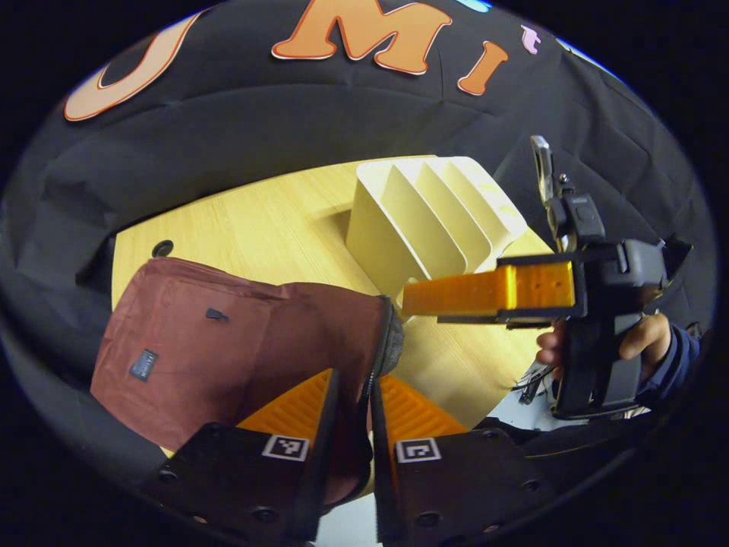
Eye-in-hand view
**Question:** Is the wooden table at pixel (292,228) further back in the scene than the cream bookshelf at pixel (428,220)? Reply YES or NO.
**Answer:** YES.

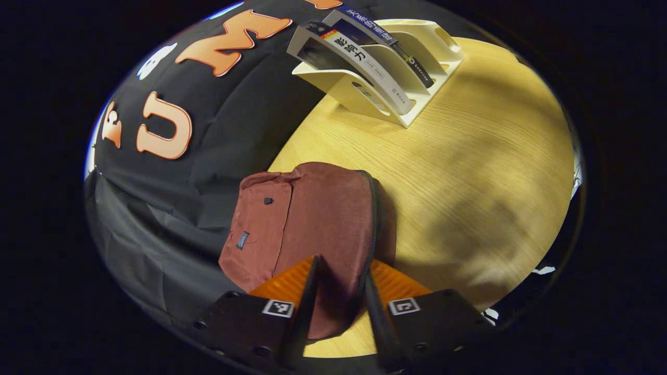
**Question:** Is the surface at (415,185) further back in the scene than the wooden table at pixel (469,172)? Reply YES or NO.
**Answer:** YES.

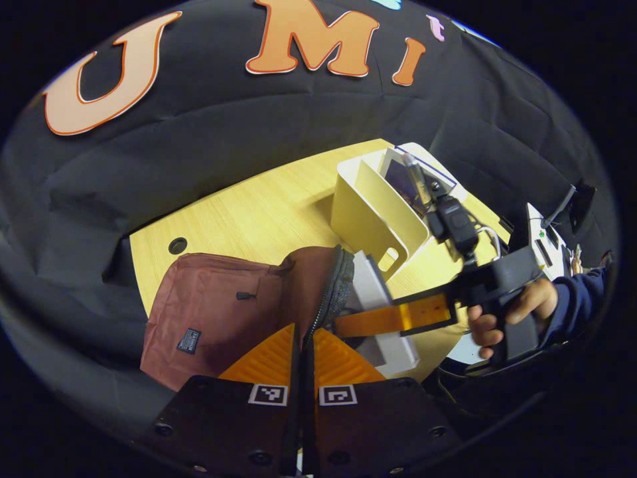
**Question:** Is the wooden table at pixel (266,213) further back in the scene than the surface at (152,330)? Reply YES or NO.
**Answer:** YES.

